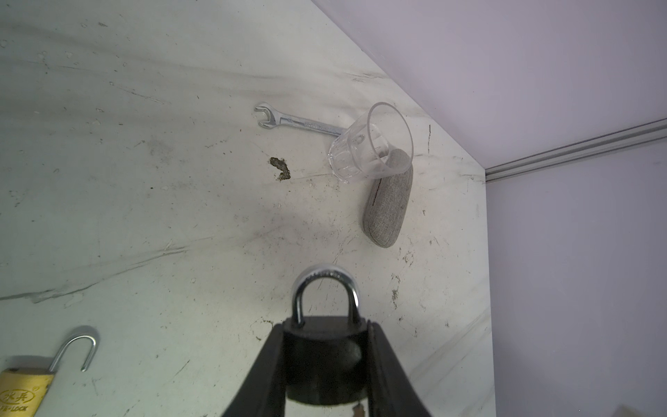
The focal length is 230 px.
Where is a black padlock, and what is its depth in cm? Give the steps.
Position in the image: (325, 341)
Opposite edges: (284, 336), (367, 333)
Apparent size = √((367 - 284)² + (336 - 333)²) = 83 px
Real size ≈ 3.0 cm
Depth = focal length × real size / apparent size = 230 × 3.0 / 83 = 8.3 cm
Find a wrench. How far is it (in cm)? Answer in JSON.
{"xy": [279, 117], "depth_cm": 29.5}
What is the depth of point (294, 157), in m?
0.30
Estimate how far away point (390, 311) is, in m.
0.36
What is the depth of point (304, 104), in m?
0.33
